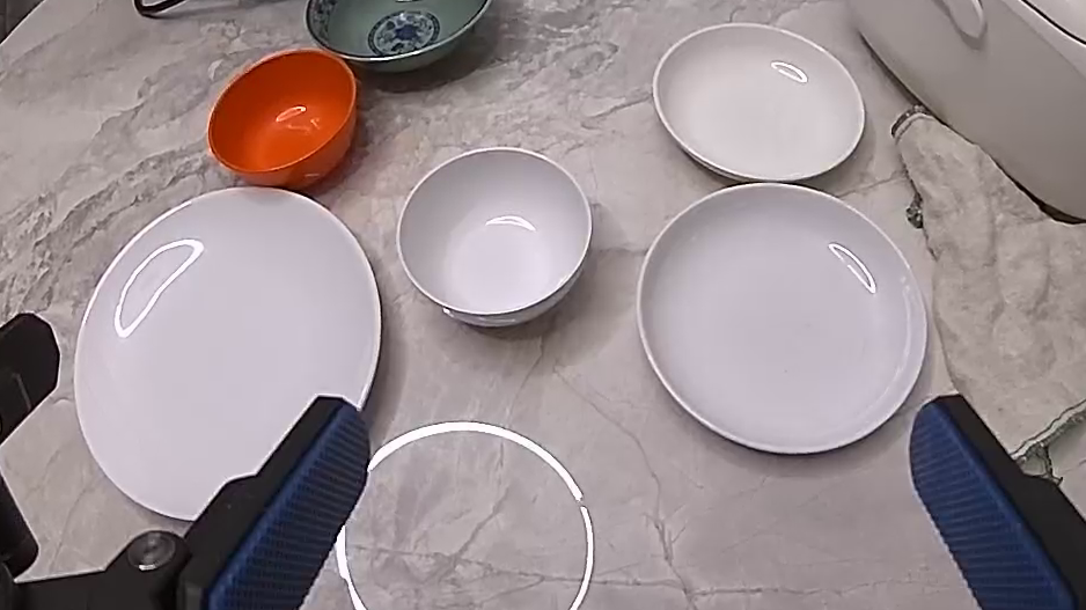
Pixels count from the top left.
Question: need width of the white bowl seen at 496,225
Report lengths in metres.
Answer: 0.107 m.

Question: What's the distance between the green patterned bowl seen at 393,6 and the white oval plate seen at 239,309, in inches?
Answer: 10.9 in.

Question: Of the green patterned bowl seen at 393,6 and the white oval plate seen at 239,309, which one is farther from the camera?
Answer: The green patterned bowl.

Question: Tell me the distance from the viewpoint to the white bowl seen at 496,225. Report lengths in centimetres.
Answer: 44.0 cm.

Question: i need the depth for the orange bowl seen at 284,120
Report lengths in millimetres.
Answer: 474 mm.

